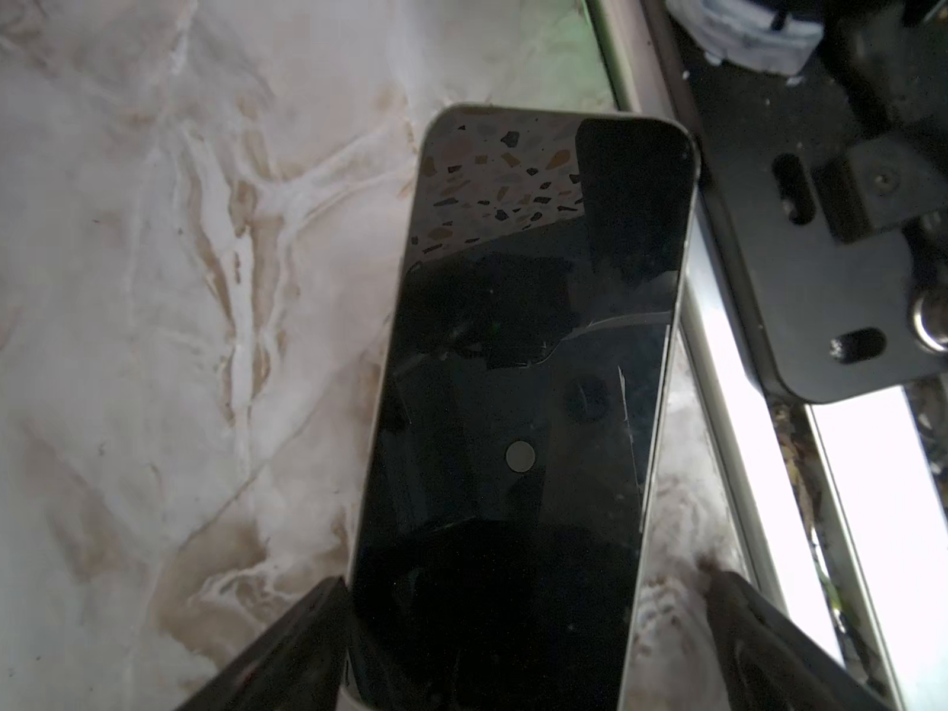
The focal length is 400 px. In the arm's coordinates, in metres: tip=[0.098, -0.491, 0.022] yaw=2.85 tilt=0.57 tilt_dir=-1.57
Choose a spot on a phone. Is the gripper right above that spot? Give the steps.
Phone: at (493, 576)
Going straight down, the gripper lands at: (527, 605)
Gap right in the picture ≈ -0.007 m
Gap up in the picture ≈ 0.007 m
Picture right, in the arm's axes = (cos(yaw), sin(yaw)) = (cos(2.85), sin(2.85)) = (-0.958, 0.287)
Picture up, in the arm's axes = (-sin(yaw), cos(yaw)) = (-0.287, -0.958)
Move = gap right * picture right + gap up * picture up = -0.007 * (-0.958, 0.287) + 0.007 * (-0.287, -0.958) = (0.005, -0.009) m
Goal = tip + move = (0.098, -0.491) + (0.005, -0.009) = (0.103, -0.500) m
Length of the move = sqrt(0.005^2 + (-0.009)^2) = 0.010 m
Lined up (within 0.02 m)? 0.010 < 0.02, so yes
